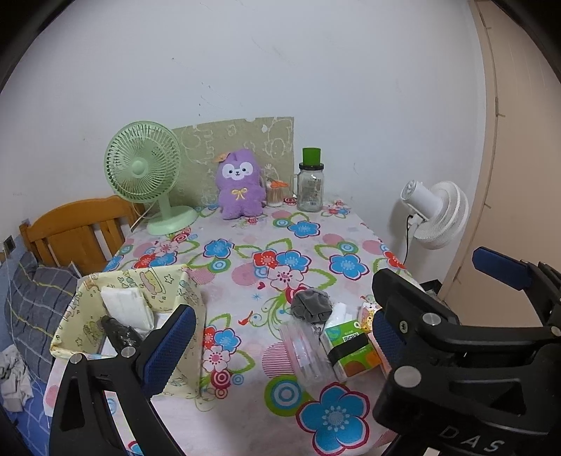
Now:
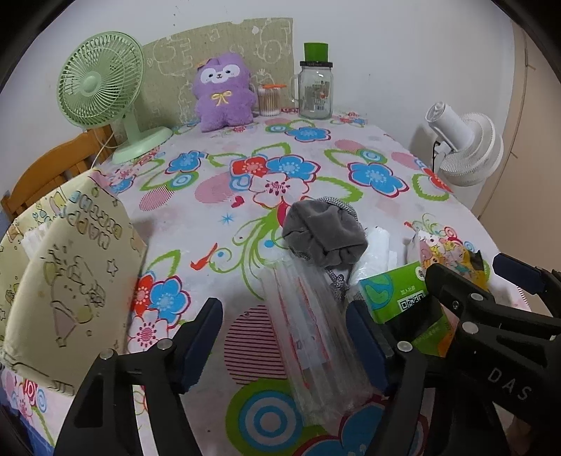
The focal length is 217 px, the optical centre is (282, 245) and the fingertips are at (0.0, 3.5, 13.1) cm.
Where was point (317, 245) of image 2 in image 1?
[307, 312]
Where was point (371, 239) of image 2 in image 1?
[334, 309]
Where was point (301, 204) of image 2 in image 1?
[300, 293]
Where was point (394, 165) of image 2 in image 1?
[362, 253]
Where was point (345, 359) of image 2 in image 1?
[320, 363]
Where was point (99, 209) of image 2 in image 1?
[191, 290]
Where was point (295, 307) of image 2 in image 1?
[297, 341]
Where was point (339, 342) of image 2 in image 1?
[317, 355]
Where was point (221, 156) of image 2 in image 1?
[244, 248]
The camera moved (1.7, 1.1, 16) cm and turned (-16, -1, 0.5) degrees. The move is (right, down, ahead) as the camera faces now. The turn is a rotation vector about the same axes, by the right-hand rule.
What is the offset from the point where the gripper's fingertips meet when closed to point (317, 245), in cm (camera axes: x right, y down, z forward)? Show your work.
Same point in image 1: (307, 312)
Lens distortion: small
Corrected for the turn = (307, 312) rotated by (16, 1, -0.5) degrees = (310, 249)
Shift in x = 310 − 317 = -7 px, too small to triangulate
Estimated depth ≈ 14.3 cm
Right of the camera = (x − centre x) × depth ÷ focal length = (317 − 282) × 14.3 ÷ 217 = 2.3 cm
Down from the camera = (y − centre y) × depth ÷ focal length = (245 − 245) × 14.3 ÷ 217 = 0.0 cm
Offset = (right, down, depth) − fingertips = (2.3, 0.0, 14.3) − (0.0, 3.5, 13.1) = (2.3, -3.5, 1.2) cm
Between the fingers? no
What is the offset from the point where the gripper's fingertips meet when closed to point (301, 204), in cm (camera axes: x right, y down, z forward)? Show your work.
Same point in image 1: (300, 293)
Lens distortion: too large to triangulate
Estimated depth ≈ 15.4 cm
Right of the camera = (x − centre x) × depth ÷ focal length = (301 − 282) × 15.4 ÷ 217 = 1.3 cm
Down from the camera = (y − centre y) × depth ÷ focal length = (204 − 245) × 15.4 ÷ 217 = -2.9 cm
Offset = (right, down, depth) − fingertips = (1.3, -2.9, 15.4) − (0.0, 3.5, 13.1) = (1.3, -6.4, 2.3) cm
Between the fingers? no
